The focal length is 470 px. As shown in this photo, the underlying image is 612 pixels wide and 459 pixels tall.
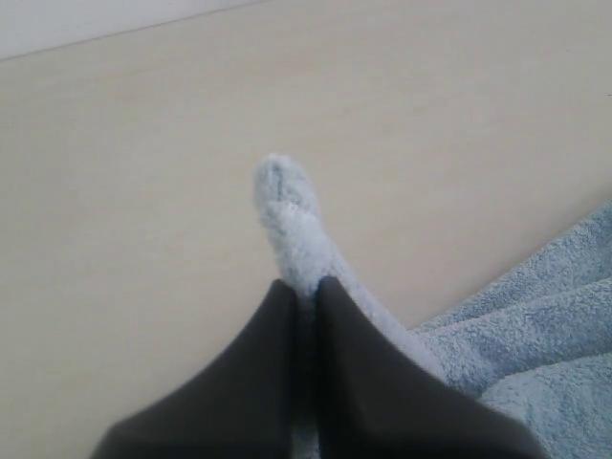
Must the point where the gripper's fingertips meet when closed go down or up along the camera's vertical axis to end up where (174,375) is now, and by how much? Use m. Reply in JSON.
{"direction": "down", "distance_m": 0.062}

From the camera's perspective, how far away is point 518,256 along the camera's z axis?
1.004 feet

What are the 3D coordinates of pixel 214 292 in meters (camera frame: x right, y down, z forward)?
(-0.056, 0.052, 0.293)

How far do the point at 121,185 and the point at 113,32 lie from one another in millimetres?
185

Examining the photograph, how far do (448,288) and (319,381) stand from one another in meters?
0.214

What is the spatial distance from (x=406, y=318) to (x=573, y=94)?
24.5 cm

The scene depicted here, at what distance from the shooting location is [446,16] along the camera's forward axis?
0.447 metres

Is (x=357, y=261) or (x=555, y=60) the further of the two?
(x=555, y=60)

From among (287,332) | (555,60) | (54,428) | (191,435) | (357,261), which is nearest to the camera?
(191,435)

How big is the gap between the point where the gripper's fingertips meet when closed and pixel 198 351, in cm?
17.3

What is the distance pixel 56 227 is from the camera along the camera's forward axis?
32.1cm

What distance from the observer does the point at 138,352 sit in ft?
0.895

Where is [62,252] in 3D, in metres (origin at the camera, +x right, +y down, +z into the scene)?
(-0.158, 0.029, 0.310)

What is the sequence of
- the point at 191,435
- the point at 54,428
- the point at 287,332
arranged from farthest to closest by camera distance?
the point at 54,428, the point at 287,332, the point at 191,435

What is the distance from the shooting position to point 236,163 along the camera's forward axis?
35.0cm

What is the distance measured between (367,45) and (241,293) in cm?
25.8

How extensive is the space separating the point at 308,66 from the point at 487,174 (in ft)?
0.578

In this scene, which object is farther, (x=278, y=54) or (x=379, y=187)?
(x=278, y=54)

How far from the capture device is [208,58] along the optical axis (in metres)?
0.418

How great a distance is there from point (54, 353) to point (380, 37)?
35.7 centimetres

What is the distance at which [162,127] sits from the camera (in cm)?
37.1

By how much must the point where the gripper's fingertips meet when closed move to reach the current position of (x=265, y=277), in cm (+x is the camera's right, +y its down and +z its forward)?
(-2.6, 1.2, 17.9)

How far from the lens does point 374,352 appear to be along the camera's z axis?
0.080 m

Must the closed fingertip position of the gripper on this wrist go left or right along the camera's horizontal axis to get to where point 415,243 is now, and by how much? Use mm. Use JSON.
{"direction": "right", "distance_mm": 72}

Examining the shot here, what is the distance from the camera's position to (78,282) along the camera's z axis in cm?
29.8

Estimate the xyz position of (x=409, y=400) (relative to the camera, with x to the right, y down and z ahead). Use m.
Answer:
(0.014, 0.026, 0.064)

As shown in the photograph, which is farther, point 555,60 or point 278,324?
point 555,60
